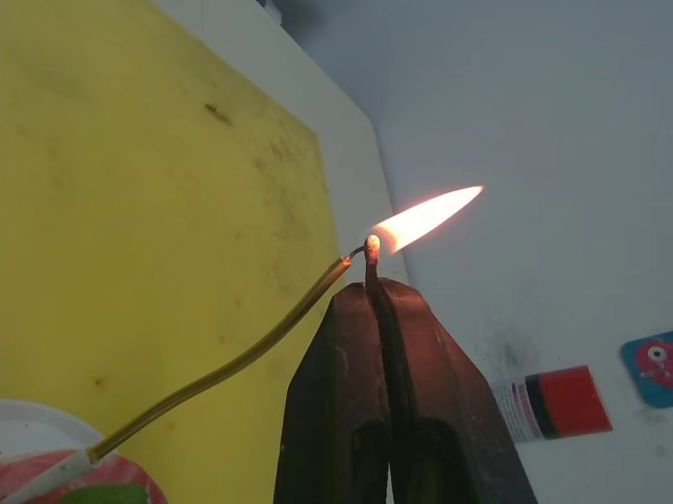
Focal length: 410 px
How much is the distance from the spot at (532, 408) to the burning match located at (372, 265)? Measure in inches. Answer in JSON.
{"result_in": 15.0}
I want to know how far the spot at (472, 384) is from the spot at (149, 39). Measure in inches. Answer in JSON.
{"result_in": 13.2}
Is the burning match located at (372, 265) less than 3 inches out from the lens? Answer in JSON.
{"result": false}
